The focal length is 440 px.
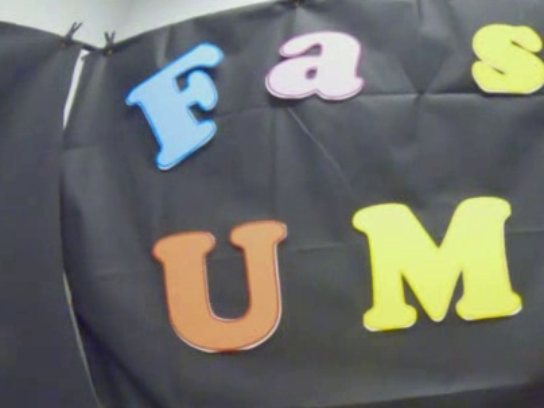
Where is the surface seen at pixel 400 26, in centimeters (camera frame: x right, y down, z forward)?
(26.5, -54.9, 105.3)

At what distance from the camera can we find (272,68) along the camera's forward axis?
1124 mm

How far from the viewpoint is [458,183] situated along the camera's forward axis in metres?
0.949

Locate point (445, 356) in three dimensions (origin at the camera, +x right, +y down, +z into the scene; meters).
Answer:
(0.371, 0.380, 0.854)

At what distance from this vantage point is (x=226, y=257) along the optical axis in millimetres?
1057

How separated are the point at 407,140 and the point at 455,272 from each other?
37.2 centimetres

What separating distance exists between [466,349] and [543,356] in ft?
0.598

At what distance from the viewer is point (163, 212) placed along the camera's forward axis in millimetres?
1132

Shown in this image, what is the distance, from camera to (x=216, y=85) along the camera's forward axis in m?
1.163

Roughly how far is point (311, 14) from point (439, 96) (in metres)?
0.461

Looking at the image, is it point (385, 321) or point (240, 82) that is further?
point (240, 82)

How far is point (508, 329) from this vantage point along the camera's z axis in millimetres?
827

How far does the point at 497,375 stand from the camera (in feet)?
2.624

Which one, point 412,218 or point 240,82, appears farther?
point 240,82

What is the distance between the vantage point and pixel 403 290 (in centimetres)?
92.4

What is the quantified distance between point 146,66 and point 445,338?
3.976 ft

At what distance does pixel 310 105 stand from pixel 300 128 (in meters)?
0.070

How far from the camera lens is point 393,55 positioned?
1.042 metres

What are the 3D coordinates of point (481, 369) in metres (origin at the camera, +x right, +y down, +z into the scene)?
(0.449, 0.411, 0.817)

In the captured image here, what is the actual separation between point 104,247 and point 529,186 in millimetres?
1089

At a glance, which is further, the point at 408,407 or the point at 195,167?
the point at 195,167
